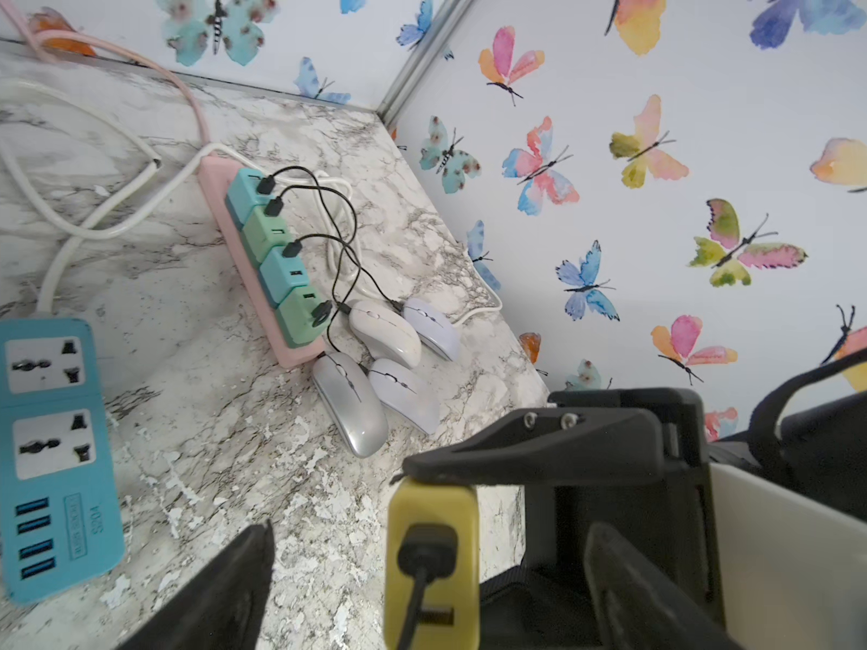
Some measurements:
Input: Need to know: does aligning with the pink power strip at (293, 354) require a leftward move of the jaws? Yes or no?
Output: yes
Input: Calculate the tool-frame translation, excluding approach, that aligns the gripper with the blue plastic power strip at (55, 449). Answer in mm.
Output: 223 millimetres left, then 72 millimetres down
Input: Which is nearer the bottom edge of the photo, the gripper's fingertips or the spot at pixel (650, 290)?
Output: the gripper's fingertips
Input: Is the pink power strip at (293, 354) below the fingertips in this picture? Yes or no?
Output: no
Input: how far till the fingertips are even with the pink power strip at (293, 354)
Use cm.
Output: 24.6 centimetres
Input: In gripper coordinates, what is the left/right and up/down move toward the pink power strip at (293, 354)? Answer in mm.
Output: 125 millimetres left, then 92 millimetres down
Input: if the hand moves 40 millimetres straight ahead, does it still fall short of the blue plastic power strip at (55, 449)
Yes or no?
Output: yes
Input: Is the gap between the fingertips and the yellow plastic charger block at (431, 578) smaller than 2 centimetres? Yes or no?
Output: yes
